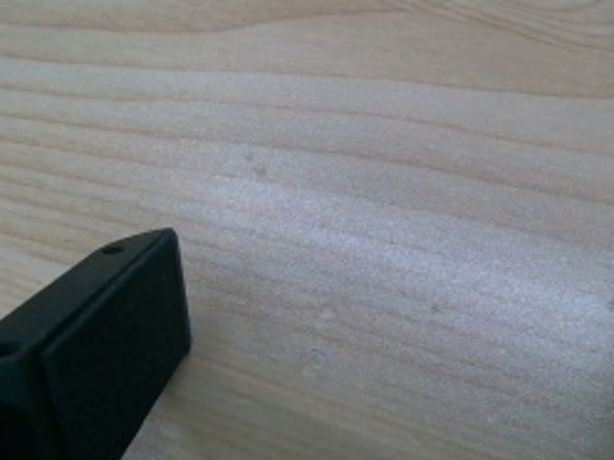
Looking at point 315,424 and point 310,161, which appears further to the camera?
point 310,161

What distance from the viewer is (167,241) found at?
83mm

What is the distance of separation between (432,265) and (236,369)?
40 millimetres

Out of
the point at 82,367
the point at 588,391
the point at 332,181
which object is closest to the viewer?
the point at 82,367

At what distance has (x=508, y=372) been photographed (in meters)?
0.09

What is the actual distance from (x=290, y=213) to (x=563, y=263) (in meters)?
0.05

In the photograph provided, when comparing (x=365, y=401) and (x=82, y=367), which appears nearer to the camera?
(x=82, y=367)

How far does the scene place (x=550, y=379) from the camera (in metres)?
0.09

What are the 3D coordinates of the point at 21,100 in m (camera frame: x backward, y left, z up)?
(-0.132, 0.063, 0.029)

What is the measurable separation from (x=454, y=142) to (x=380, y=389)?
5.4 cm

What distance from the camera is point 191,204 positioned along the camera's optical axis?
114 mm

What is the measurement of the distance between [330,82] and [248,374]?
2.61 inches

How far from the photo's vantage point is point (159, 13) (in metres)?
0.14

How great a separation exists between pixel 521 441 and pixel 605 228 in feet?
0.15

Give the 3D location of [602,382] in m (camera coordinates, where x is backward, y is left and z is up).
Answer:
(-0.086, -0.051, -0.027)

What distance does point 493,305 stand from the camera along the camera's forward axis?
0.10 m

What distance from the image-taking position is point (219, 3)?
0.455 ft

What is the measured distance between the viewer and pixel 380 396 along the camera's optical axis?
9.1 centimetres

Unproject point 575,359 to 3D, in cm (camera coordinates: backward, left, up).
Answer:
(-8.9, -4.7, -2.3)

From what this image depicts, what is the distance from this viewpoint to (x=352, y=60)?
0.12m

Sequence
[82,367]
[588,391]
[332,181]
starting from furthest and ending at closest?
[332,181] → [588,391] → [82,367]

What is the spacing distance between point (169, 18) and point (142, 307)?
0.09 m

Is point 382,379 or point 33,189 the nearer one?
point 382,379
